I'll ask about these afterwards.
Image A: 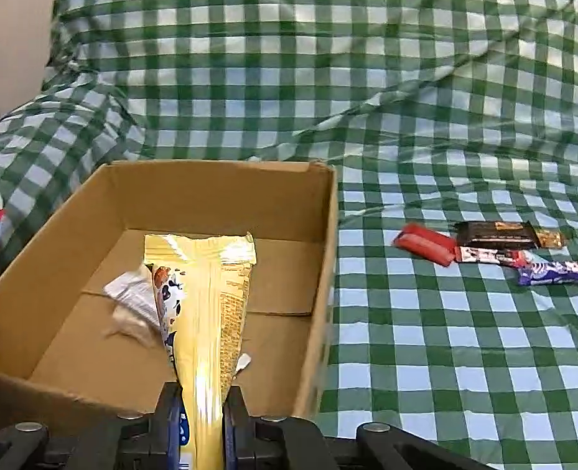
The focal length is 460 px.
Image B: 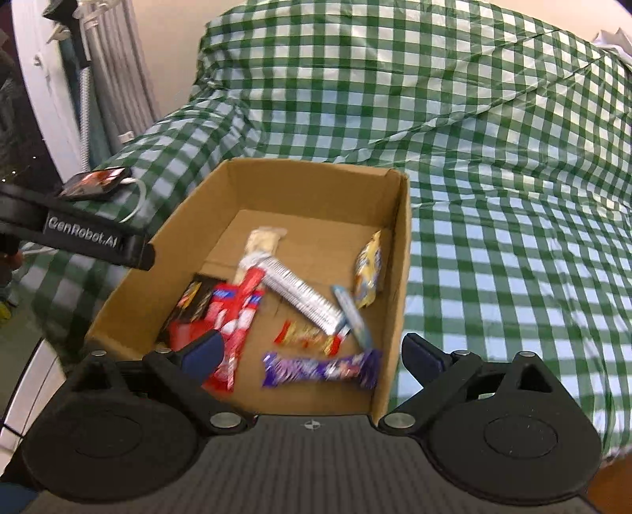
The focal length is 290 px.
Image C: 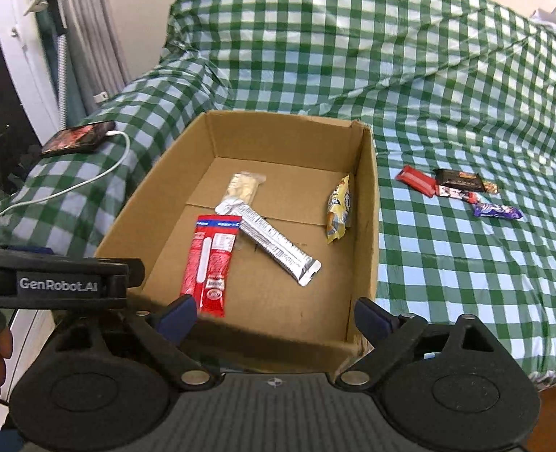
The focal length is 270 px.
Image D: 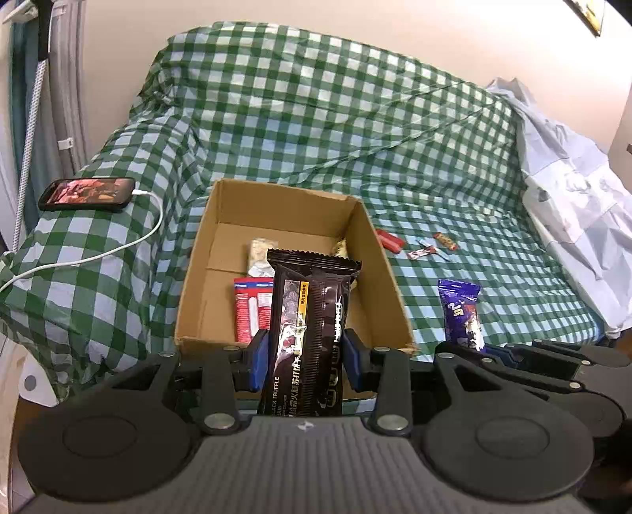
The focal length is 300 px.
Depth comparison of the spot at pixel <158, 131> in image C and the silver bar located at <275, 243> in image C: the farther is the spot at pixel <158, 131> in image C.
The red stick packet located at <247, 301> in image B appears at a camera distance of 334 mm.
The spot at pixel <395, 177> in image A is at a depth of 735 mm.
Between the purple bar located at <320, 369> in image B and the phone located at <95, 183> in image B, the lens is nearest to the purple bar.
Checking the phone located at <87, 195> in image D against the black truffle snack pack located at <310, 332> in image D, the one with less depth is the black truffle snack pack.
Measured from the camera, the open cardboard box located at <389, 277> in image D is 417 mm away.
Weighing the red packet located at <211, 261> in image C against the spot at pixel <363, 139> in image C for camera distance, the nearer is the red packet located at <211, 261> in image C.
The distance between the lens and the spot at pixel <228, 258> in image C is 328 mm.
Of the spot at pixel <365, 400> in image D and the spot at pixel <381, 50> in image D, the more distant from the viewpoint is the spot at pixel <381, 50> in image D.
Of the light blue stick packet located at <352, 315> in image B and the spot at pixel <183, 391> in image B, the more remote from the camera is the light blue stick packet located at <352, 315> in image B.
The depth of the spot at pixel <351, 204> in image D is 560 mm.
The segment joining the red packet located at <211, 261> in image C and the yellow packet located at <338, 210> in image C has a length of 181 mm.
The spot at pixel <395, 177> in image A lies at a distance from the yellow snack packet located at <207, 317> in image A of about 645 mm.
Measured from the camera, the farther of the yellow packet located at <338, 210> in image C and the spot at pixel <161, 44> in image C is the spot at pixel <161, 44> in image C.
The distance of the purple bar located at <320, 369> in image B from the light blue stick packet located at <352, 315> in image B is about 86 mm.
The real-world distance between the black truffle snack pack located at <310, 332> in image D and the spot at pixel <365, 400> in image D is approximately 324 mm.
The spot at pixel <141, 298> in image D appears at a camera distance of 361 mm.
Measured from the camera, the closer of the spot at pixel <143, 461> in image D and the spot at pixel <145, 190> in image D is the spot at pixel <143, 461> in image D.
